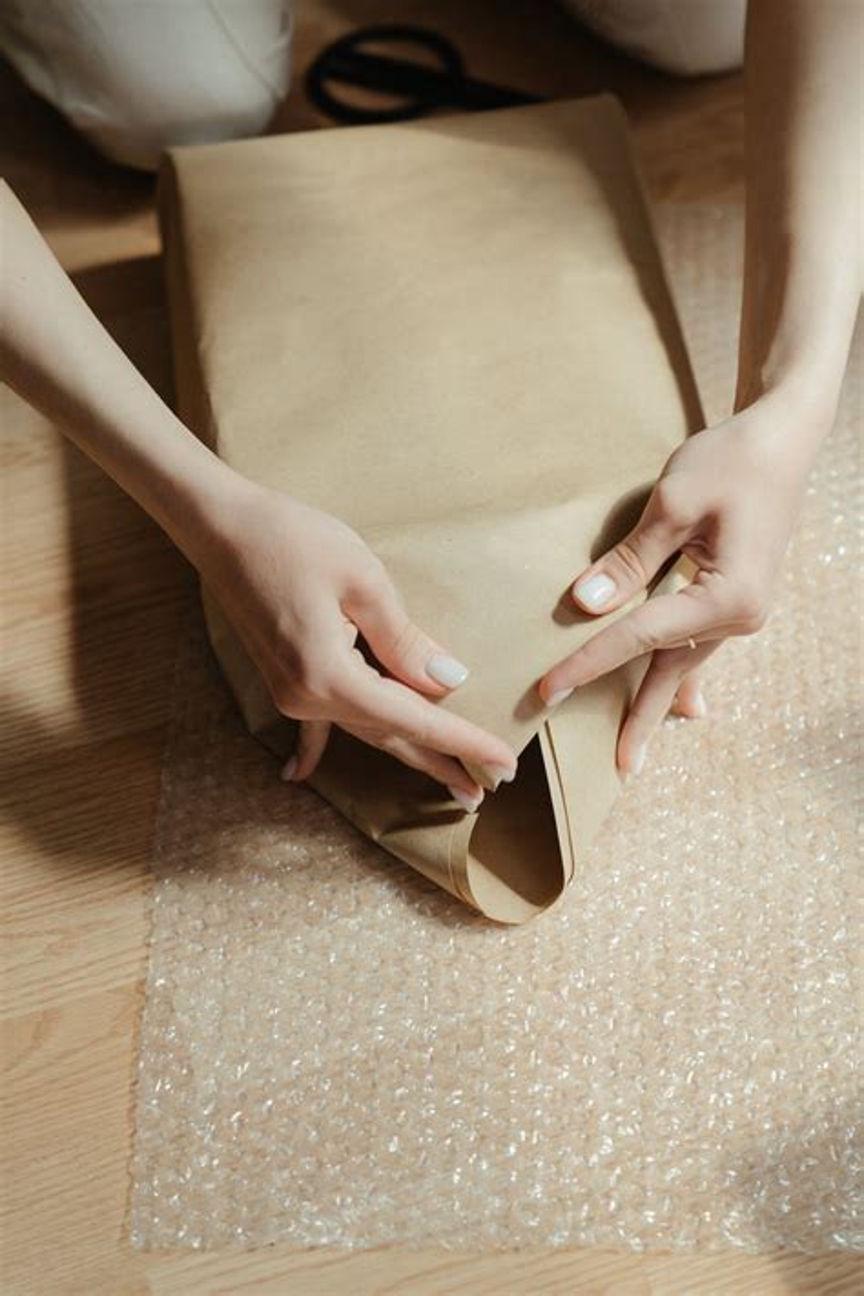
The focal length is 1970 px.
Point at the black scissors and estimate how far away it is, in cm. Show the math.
Location: (400, 77)
Opposite edges: (308, 72), (536, 95)
Apparent size = sqrt((536 - 308)^2 + (95 - 72)^2) = 229 px
True size ≈ 12.0 cm
Depth = focal length * true size / apparent size = 1970 * 12.0 / 229 = 103.2 cm
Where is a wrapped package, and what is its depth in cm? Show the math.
Location: (445, 425)
Opposite edges: (387, 126), (533, 914)
Apparent size = sqrt((533 - 387)^2 + (914 - 126)^2) = 801 px
True size ≈ 33.1 cm
Depth = focal length * true size / apparent size = 1970 * 33.1 / 801 = 81.4 cm
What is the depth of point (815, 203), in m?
0.773
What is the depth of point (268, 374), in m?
0.816
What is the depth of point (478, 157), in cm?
88.8
